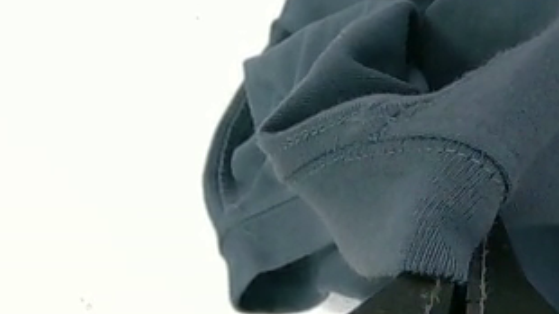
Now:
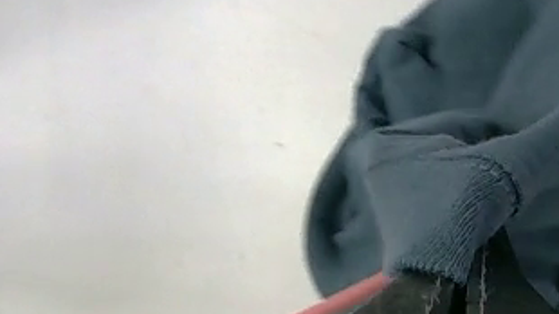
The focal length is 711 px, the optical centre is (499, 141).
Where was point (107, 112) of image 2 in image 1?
out of view
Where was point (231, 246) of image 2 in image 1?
[132, 150]
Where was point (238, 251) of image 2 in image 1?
[142, 158]
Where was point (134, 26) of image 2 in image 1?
out of view
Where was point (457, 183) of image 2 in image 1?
moved
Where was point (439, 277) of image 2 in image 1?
on the gripper
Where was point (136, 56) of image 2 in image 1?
out of view
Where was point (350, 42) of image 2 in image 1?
out of view
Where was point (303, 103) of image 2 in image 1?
out of view
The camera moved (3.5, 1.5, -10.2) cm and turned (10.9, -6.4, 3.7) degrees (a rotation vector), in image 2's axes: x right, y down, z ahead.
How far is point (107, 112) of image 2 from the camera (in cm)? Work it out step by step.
Same point in image 1: out of view, so can't triangulate
Depth ≈ 54.8 cm
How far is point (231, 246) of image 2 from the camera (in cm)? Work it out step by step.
Same point in image 1: (132, 150)
Lens distortion: small
Corrected for the turn = (132, 150) rotated by (-10.9, 6.4, -3.7) degrees = (226, 304)
Disparity in y = 304 - 246 = 58 px
Pixels from centre = 304 - 141 = 163 px
Depth = (focal length × move down - pixels from centre × move ahead) / disparity = (711 × 1.5 - 163 × (-10.2)) / 58 = (1066.5 - (-1662.6)) / 58 = 2729.1 / 58 = 47.1 cm
